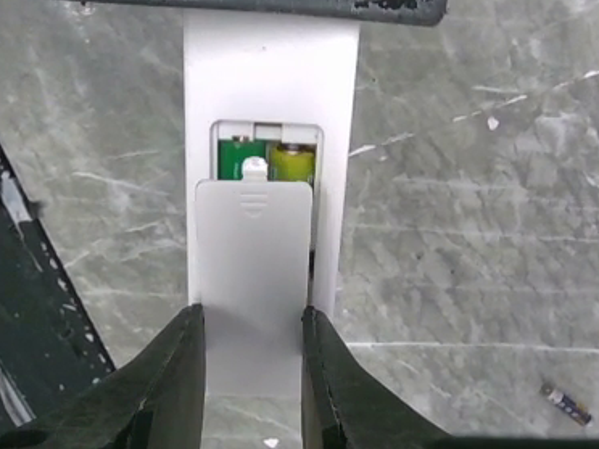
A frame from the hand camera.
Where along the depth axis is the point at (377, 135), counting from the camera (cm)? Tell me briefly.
Approximately 34.6 centimeters.

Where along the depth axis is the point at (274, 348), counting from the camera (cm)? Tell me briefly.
Approximately 15.6 centimeters.

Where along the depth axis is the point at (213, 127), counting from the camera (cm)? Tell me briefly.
Approximately 13.8 centimeters.

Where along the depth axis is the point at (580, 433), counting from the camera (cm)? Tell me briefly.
Approximately 43.1 centimeters.

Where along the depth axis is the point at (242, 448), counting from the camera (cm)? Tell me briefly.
Approximately 41.8 centimeters.

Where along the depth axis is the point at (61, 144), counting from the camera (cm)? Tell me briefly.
Approximately 33.6 centimeters.

